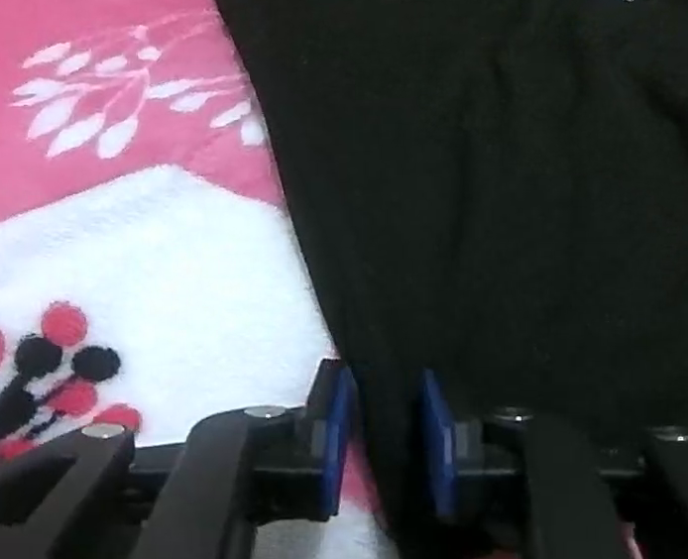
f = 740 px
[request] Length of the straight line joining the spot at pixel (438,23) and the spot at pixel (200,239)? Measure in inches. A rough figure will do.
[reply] 7 inches
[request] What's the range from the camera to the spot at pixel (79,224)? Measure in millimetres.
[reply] It's about 180 millimetres away.
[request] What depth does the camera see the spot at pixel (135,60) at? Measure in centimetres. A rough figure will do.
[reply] 25 centimetres, roughly.
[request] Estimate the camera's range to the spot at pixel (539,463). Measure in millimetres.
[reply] Close to 89 millimetres.
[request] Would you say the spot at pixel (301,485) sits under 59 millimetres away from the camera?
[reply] No.
